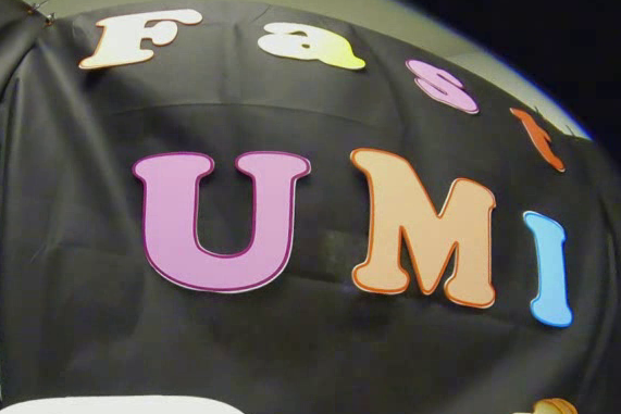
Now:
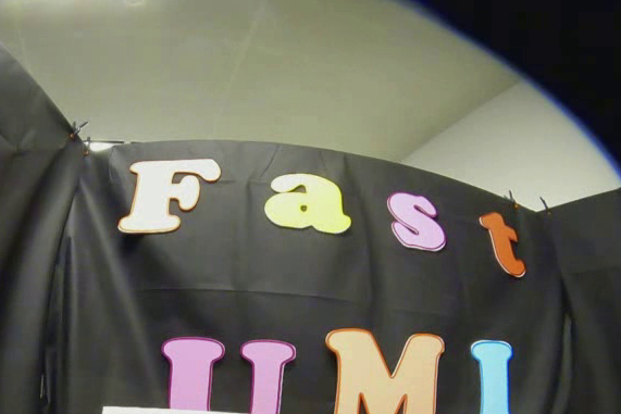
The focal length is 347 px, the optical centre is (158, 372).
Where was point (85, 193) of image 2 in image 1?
[43, 50]
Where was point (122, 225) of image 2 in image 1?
[84, 63]
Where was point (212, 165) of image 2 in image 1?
[192, 13]
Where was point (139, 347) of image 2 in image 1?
[103, 172]
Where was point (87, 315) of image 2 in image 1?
[38, 146]
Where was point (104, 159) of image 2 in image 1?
[67, 23]
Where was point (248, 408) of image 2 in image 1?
[249, 233]
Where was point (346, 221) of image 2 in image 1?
[360, 62]
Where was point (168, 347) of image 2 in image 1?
[139, 167]
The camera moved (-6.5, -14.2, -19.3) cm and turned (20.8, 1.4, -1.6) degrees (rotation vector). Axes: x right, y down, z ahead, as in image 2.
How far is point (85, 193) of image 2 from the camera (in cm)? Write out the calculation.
Match in image 1: (43, 50)
Lens distortion: too large to triangulate
Depth ≈ 92.1 cm
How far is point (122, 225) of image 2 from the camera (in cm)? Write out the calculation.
Match in image 1: (84, 63)
Lens distortion: too large to triangulate
Depth ≈ 92.5 cm
